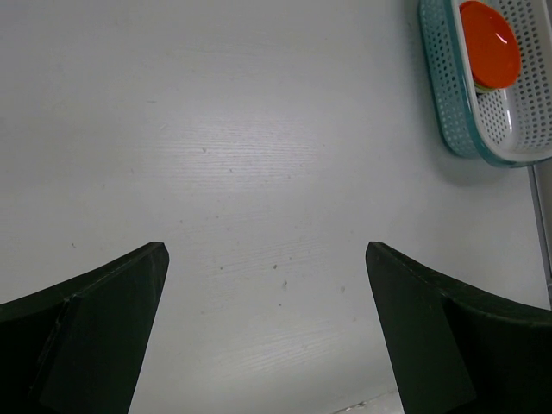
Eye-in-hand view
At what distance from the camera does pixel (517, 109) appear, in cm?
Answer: 63.9 centimetres
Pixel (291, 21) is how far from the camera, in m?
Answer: 0.483 metres
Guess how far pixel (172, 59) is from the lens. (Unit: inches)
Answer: 16.2 inches
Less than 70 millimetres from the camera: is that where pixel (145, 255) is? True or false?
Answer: false
